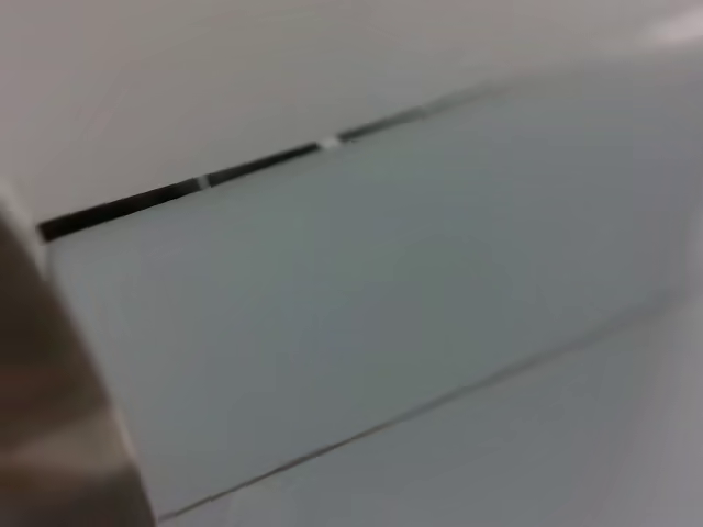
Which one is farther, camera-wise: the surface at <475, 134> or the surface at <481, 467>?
the surface at <475, 134>

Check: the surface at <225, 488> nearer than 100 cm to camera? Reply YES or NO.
YES

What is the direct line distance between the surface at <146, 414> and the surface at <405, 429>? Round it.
~25 cm

